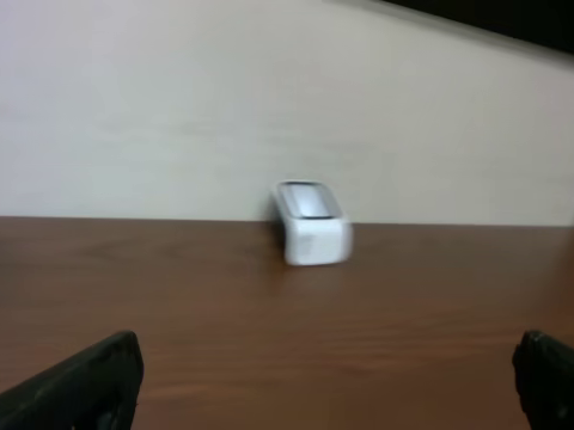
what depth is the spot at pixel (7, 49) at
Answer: About 49.2 cm
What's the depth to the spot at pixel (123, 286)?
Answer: About 46.0 cm
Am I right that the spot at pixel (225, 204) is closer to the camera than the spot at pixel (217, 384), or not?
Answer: Nope
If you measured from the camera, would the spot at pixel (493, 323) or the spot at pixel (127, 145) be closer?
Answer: The spot at pixel (493, 323)
